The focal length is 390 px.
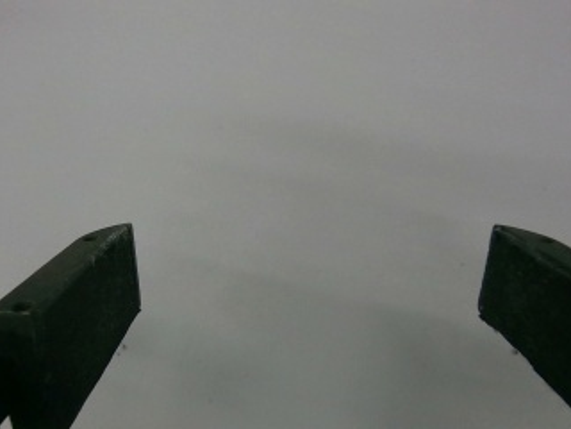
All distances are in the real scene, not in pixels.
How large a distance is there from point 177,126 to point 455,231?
11.5 centimetres

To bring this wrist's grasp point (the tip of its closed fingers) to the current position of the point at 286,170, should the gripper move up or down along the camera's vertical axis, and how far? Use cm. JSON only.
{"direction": "up", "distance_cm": 2.5}

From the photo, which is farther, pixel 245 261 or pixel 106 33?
pixel 106 33

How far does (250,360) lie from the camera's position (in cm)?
11.3

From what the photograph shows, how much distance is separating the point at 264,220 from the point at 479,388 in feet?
0.270

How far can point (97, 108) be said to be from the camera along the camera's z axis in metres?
0.166

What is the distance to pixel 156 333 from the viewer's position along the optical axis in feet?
0.381

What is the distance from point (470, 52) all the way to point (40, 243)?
0.665ft

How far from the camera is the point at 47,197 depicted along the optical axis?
141 mm

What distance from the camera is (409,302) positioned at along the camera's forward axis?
0.402 ft

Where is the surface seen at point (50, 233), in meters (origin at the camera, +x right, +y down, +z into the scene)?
(-0.083, 0.007, 0.133)

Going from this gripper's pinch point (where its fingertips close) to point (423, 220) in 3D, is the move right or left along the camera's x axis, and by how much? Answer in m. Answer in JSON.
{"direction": "right", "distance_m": 0.043}

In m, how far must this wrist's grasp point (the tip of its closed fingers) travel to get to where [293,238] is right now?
0.021

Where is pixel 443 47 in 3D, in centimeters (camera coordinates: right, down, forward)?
(7.6, -8.1, 18.9)

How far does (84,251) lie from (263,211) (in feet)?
0.234

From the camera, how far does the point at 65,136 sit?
0.157m

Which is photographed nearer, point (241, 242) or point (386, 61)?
point (241, 242)

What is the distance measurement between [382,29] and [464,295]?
140 millimetres

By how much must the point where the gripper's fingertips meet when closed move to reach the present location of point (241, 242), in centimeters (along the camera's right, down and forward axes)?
(-2.0, 0.1, 2.0)

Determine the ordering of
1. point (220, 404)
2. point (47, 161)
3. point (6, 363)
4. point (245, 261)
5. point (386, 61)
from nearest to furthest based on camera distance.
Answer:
point (6, 363) → point (220, 404) → point (245, 261) → point (47, 161) → point (386, 61)

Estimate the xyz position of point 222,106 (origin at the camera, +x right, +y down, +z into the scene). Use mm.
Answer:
(-27, -47, 167)

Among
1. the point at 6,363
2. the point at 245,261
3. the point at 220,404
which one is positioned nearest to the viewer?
the point at 6,363

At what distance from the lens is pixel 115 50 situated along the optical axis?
186 mm

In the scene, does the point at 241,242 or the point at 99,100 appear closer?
the point at 241,242

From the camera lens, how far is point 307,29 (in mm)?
196

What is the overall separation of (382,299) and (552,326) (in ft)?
0.177

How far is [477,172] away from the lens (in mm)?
150
